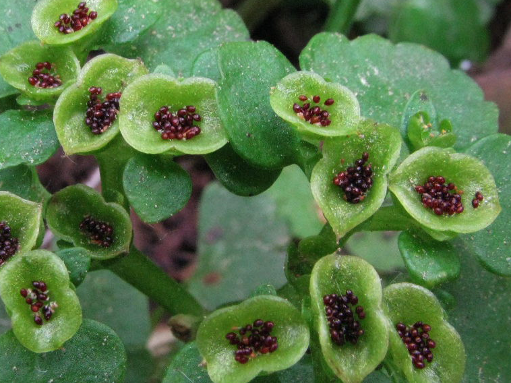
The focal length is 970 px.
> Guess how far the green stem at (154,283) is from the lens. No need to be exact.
Somewhere near 2 inches.
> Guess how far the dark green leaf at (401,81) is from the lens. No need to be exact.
Somewhere near 2 inches.
